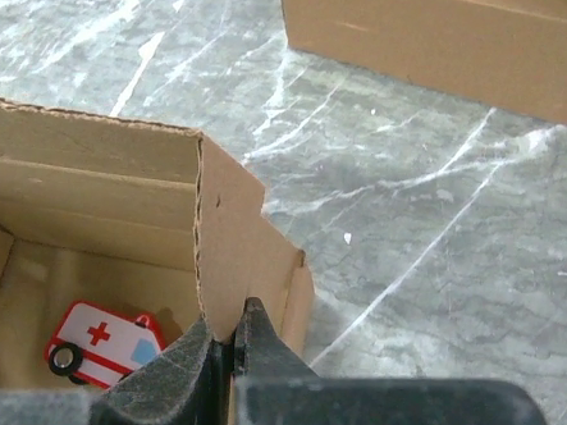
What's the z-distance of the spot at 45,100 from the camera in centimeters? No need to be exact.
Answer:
32
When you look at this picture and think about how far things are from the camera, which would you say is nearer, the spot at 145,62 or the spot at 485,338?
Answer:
spot at 485,338
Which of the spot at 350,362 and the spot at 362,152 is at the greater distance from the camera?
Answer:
spot at 362,152
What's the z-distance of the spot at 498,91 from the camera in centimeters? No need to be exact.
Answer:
27
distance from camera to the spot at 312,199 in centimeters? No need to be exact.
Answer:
27
